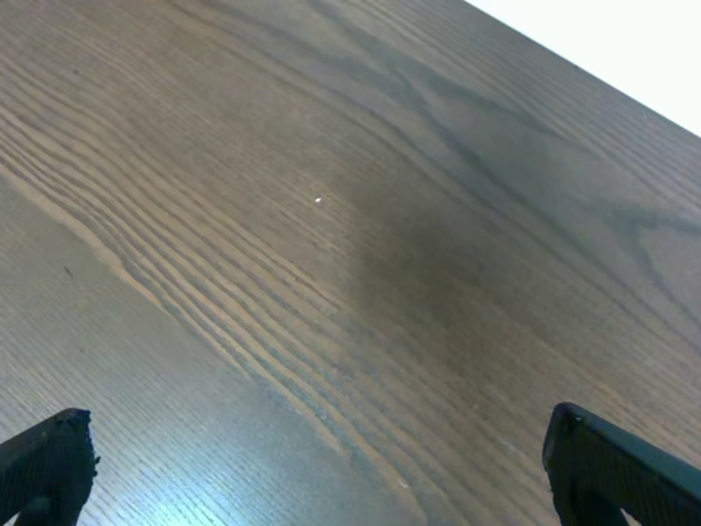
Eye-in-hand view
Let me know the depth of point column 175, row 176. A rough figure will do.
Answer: The camera is 34 cm from point column 175, row 176.
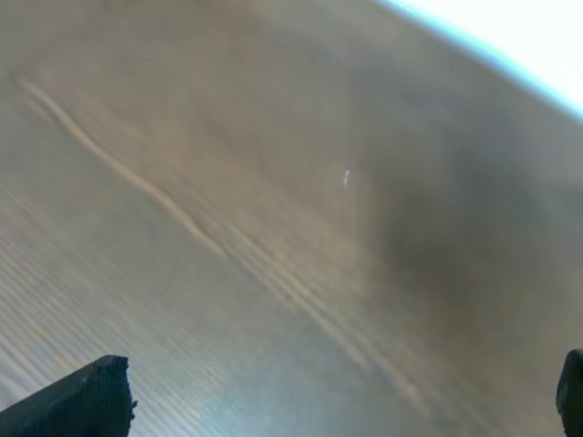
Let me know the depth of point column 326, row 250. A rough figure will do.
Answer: The camera is 41 cm from point column 326, row 250.
